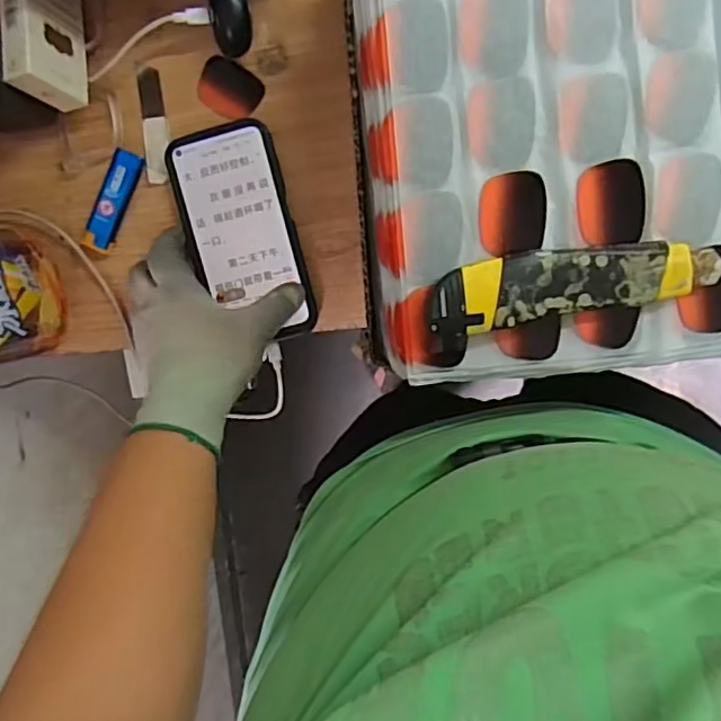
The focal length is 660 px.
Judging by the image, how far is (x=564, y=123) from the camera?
1.191 ft

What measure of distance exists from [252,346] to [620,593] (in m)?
0.285

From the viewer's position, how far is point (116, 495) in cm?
36.9

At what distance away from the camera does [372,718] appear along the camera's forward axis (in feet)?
0.662

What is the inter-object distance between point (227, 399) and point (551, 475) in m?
0.214

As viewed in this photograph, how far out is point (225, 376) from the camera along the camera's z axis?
0.428 m

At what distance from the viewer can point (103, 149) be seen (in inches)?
19.71

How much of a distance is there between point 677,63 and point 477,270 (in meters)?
0.155

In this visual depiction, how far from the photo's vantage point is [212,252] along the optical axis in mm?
499

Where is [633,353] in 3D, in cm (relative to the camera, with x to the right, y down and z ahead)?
(15.8, -0.5, 39.0)

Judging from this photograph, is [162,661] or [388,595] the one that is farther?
[162,661]

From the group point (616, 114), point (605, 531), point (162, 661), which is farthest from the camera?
point (616, 114)

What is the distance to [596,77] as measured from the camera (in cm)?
35.9

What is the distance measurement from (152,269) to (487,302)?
0.801ft

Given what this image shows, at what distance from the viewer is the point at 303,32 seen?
47.5cm

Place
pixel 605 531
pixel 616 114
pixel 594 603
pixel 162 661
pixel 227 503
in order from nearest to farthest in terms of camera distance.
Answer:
pixel 594 603 < pixel 605 531 < pixel 162 661 < pixel 616 114 < pixel 227 503

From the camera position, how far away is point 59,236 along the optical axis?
513mm

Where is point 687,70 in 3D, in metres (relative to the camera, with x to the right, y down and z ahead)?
(0.178, -0.159, 0.363)

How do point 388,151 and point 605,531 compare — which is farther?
point 388,151

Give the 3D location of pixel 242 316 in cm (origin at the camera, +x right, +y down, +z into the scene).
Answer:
(-8.1, -3.1, 44.6)

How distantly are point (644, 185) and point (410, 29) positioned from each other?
0.156 metres

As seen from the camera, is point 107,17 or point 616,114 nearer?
point 616,114

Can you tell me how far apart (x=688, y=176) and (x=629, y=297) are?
77 millimetres
